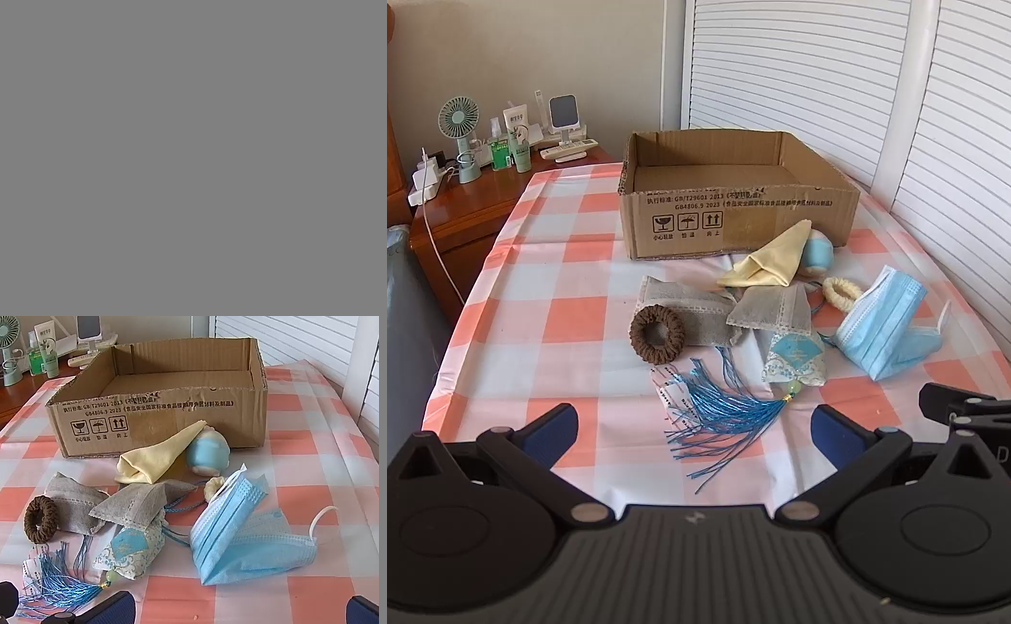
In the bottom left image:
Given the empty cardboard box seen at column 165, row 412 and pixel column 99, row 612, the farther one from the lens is the empty cardboard box seen at column 165, row 412.
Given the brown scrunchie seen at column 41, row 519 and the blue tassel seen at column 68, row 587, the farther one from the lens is the brown scrunchie.
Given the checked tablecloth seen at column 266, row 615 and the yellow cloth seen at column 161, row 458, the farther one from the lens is the yellow cloth.
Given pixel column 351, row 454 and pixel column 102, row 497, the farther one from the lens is pixel column 351, row 454.
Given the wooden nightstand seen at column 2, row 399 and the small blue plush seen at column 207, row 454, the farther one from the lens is the wooden nightstand.
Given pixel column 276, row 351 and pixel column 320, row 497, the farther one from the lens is pixel column 276, row 351.
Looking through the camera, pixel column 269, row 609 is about 22.3 cm away.
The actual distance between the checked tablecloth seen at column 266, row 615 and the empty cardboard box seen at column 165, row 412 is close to 23.4 cm.
